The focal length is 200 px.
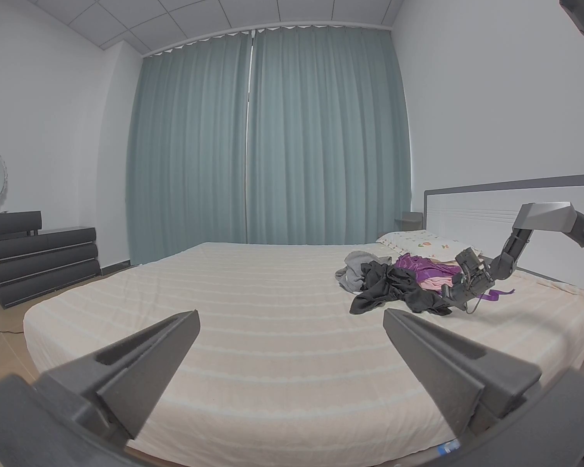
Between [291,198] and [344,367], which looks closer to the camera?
[344,367]

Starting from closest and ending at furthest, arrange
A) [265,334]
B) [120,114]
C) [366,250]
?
1. [265,334]
2. [366,250]
3. [120,114]

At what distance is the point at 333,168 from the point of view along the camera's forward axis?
1.858m

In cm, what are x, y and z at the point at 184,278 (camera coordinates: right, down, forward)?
(-48.4, 20.7, 83.7)

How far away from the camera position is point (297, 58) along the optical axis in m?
1.707

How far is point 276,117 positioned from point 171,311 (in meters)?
1.905

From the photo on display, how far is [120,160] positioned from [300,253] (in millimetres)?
2432

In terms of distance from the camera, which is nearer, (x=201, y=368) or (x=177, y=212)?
(x=201, y=368)

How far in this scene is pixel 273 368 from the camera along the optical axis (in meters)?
0.370

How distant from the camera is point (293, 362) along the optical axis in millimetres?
390

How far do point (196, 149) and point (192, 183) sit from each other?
37.1 centimetres

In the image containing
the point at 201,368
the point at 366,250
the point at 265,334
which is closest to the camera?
the point at 201,368

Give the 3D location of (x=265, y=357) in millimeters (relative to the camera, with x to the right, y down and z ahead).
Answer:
(-57, 274, 406)

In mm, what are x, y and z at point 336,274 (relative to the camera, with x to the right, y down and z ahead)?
(199, 186, 886)

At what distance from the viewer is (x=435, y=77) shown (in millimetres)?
1123

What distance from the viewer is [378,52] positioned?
1.625 metres

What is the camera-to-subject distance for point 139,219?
2.080 m

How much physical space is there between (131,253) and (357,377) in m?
2.843

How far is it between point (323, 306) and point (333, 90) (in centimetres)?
205.8

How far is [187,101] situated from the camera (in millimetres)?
1841

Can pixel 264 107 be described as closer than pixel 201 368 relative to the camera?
No

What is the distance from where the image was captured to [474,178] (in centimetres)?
97.4

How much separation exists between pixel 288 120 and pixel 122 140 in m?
2.064
